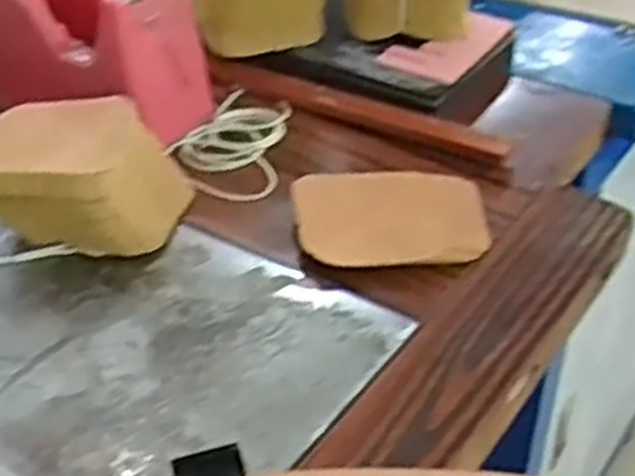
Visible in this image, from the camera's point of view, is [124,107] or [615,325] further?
[615,325]

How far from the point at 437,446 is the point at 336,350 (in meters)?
0.069

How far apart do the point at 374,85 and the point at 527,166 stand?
0.119 meters

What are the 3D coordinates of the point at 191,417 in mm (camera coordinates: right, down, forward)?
(-55, 78, 422)

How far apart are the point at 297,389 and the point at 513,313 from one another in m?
0.115

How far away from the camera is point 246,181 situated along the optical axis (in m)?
0.569

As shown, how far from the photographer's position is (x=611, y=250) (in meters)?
0.516

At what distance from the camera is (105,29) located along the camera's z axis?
0.557m

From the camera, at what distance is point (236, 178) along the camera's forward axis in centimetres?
57.1

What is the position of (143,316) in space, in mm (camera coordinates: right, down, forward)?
(-85, 38, 475)

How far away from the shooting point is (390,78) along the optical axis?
62.6 centimetres

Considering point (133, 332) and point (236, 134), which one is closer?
point (133, 332)

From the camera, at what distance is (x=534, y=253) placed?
0.513 meters

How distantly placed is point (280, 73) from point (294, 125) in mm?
45

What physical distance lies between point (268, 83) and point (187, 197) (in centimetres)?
12.2

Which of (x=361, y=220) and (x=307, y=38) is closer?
(x=361, y=220)

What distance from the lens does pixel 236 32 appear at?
63.2 centimetres

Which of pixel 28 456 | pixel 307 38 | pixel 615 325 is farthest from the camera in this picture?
pixel 615 325

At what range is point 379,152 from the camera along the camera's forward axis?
58.7cm

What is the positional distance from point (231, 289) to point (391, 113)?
0.577 feet

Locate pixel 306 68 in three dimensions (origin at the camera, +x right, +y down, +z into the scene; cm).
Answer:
(-0.7, -10.7, 63.2)

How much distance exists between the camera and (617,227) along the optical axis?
1.734 ft

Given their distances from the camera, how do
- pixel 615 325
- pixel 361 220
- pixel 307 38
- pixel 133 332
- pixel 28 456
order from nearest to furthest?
1. pixel 28 456
2. pixel 133 332
3. pixel 361 220
4. pixel 307 38
5. pixel 615 325
